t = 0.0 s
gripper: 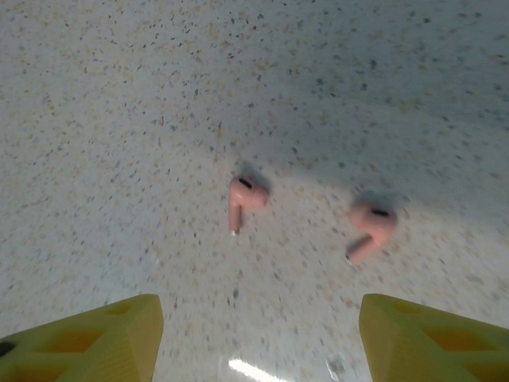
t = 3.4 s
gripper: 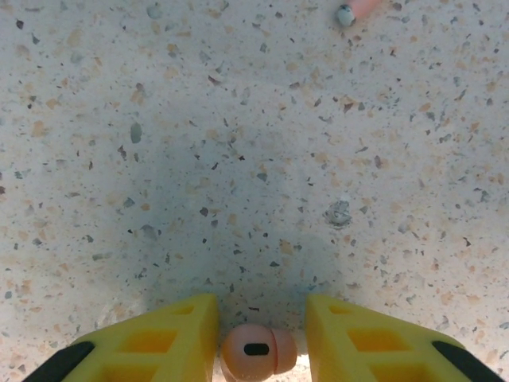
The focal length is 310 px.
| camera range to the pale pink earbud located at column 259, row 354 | 3.4 inches |
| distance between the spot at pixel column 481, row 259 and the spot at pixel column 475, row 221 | 0.5 inches |
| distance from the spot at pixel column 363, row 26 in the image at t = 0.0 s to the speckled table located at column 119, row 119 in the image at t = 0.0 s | 6.2 inches |
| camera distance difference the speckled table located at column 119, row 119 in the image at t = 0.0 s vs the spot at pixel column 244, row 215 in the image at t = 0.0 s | 1.1 inches |
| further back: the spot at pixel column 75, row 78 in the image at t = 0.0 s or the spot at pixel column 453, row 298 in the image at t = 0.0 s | the spot at pixel column 75, row 78 in the image at t = 0.0 s |
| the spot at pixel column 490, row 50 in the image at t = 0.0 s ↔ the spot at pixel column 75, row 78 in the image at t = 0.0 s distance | 9.7 inches |
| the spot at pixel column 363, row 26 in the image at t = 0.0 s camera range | 6.1 inches |
